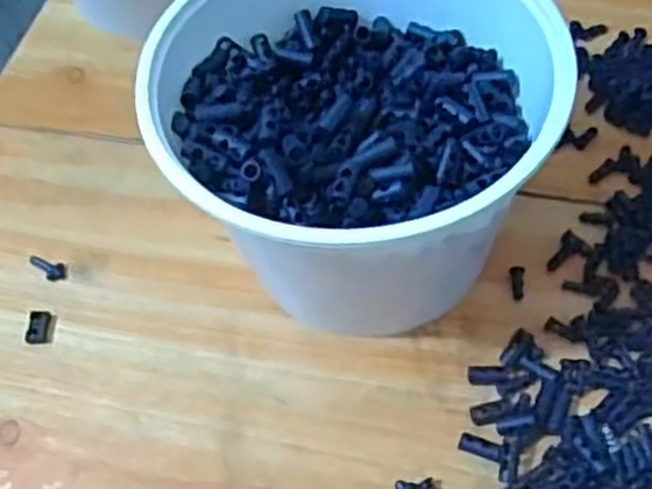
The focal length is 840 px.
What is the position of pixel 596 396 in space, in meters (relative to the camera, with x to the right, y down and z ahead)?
(0.119, 0.067, 0.359)

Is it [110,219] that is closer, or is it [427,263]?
[427,263]

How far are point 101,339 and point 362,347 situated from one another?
0.413ft

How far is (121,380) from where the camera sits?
0.392 meters

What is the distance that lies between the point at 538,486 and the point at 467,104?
16.4 centimetres

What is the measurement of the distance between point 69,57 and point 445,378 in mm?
307

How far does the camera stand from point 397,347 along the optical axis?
1.269 ft

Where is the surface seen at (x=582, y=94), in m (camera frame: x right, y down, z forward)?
(0.143, -0.083, 0.464)

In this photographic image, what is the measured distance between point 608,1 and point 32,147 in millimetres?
351

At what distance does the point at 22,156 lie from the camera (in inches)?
19.11

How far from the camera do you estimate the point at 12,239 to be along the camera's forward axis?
443mm

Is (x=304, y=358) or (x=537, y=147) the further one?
(x=304, y=358)

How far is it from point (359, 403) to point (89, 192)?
0.199 metres

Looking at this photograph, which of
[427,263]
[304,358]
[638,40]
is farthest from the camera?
[638,40]

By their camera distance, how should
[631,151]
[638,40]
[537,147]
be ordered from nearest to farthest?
[537,147]
[631,151]
[638,40]

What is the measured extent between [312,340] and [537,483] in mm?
121

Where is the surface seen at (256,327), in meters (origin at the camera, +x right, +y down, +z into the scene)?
(-0.033, 0.040, 0.401)

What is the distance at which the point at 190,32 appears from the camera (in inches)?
14.23

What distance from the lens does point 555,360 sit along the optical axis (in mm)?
371

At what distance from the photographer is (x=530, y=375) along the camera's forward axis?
0.368 metres

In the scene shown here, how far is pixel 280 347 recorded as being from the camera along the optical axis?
15.49 inches

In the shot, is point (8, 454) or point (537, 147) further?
point (8, 454)

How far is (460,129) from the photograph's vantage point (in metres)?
0.353
